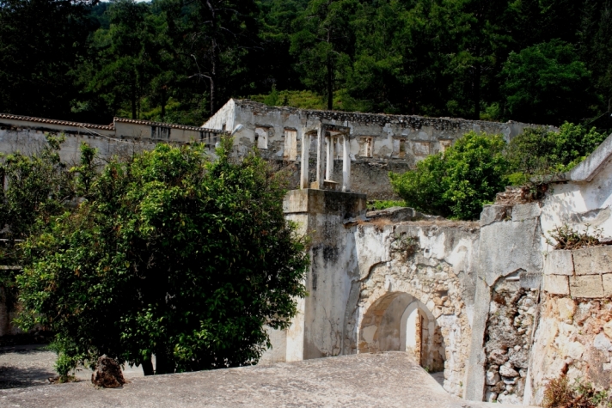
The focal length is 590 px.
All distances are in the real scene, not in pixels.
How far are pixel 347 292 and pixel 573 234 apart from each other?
19.4 ft

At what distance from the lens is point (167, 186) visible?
9.07 metres

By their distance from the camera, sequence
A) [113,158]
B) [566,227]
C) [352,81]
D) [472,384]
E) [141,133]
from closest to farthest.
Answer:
[566,227], [472,384], [113,158], [141,133], [352,81]

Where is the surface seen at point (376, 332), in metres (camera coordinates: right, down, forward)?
(1.42, 2.58, 11.79)

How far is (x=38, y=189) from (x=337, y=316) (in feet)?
33.8

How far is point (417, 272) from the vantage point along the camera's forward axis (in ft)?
33.8

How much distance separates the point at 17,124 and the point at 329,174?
16.3 metres

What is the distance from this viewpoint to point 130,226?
8664mm

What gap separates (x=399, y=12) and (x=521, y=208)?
1495 inches

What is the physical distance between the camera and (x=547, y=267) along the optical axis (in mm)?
6657

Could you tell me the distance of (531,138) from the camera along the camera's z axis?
27.8 meters

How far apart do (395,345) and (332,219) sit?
3044mm

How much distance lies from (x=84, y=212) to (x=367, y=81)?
1200 inches

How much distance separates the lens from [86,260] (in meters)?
8.91

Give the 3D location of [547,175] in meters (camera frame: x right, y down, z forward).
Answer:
(2.93, -0.35, 7.19)

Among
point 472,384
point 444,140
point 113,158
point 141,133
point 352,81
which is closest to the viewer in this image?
point 472,384

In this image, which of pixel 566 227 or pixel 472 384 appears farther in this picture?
pixel 472 384

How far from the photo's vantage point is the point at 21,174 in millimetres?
17125

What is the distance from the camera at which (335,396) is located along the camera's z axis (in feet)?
15.6

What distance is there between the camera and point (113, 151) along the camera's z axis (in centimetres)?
2469

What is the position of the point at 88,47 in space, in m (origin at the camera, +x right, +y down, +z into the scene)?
(-12.85, -9.27, 34.25)

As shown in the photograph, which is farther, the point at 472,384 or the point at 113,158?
the point at 113,158

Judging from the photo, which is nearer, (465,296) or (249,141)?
(465,296)
